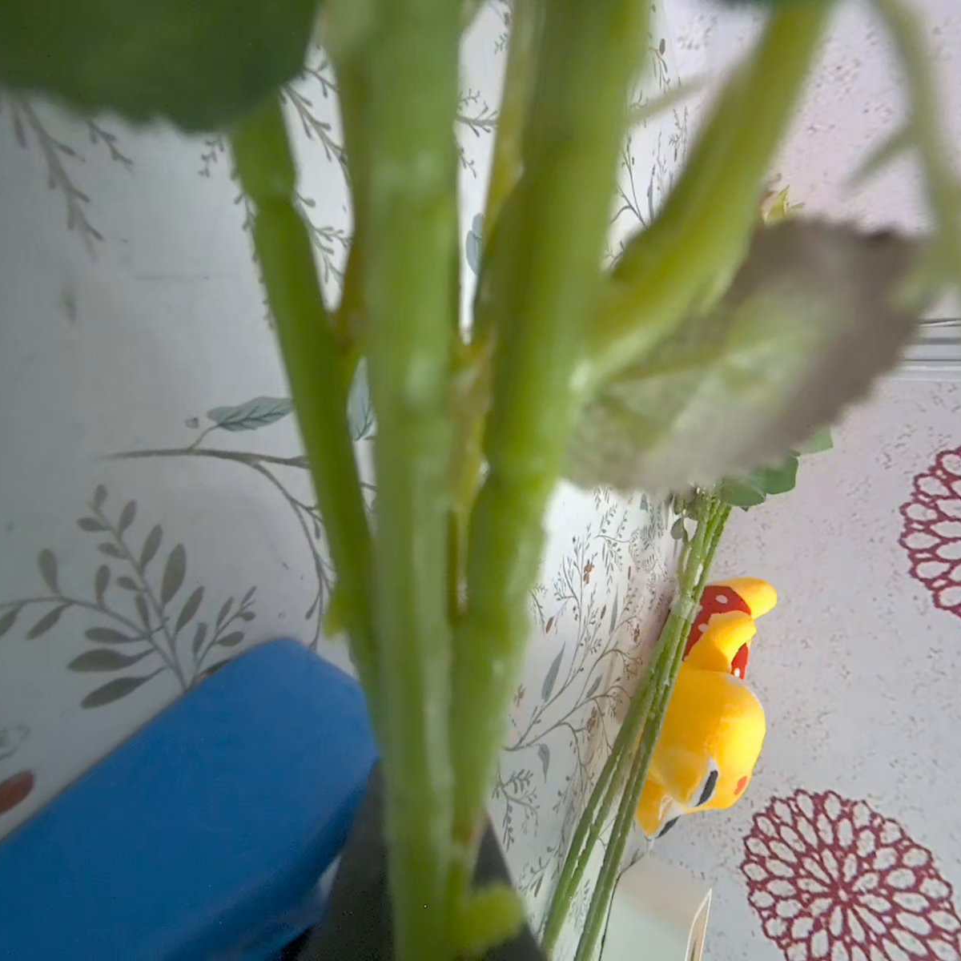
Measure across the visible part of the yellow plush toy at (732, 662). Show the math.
Physical size ≈ 18.8 cm
Edges: (688, 813), (758, 579)
Apparent size = √((758 − 688)² + (813 − 579)²) = 244 px
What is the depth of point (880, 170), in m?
0.406
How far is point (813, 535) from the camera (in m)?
0.602
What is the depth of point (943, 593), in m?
0.533
